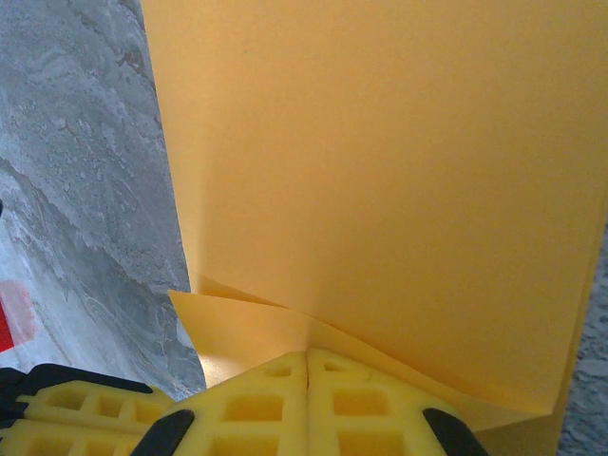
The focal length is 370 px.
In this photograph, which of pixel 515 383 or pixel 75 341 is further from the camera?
pixel 75 341

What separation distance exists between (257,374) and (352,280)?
0.028 m

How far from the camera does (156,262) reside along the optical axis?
0.435 feet

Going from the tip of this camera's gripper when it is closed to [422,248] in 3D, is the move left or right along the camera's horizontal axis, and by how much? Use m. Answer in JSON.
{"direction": "right", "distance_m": 0.020}

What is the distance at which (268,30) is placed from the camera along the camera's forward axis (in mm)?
74

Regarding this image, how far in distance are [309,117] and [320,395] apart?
5.3 cm

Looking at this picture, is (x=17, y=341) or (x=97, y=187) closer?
(x=97, y=187)

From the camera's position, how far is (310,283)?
8.6 centimetres

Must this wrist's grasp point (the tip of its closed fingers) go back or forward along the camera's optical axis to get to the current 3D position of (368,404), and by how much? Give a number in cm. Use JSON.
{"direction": "back", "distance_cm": 2.1}

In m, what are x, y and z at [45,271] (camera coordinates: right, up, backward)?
(-0.164, -0.027, -0.231)

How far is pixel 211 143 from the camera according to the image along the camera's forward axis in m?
0.095

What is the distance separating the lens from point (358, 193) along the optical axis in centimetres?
7.1

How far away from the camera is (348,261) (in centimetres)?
7.7

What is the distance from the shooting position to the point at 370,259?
0.242ft

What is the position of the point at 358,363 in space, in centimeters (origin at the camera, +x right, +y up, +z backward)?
(1.2, -3.0, -8.2)

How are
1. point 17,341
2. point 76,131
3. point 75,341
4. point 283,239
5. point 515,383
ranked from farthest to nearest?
point 17,341, point 75,341, point 76,131, point 283,239, point 515,383

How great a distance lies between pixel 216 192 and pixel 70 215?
0.115 m

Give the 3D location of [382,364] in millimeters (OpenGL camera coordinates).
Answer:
(16, -29, -78)

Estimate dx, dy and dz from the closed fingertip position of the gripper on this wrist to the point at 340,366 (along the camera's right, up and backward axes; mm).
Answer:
(7, 5, 13)

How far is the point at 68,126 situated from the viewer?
14.8 cm

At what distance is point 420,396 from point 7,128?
24.1cm

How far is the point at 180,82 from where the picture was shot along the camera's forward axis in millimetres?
96

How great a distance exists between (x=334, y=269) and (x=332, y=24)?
0.156 feet

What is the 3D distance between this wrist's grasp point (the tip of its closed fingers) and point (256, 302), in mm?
22

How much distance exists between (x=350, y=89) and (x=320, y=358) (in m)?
0.057

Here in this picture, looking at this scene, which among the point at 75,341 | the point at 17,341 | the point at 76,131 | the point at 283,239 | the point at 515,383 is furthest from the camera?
the point at 17,341

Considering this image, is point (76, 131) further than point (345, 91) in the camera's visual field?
Yes
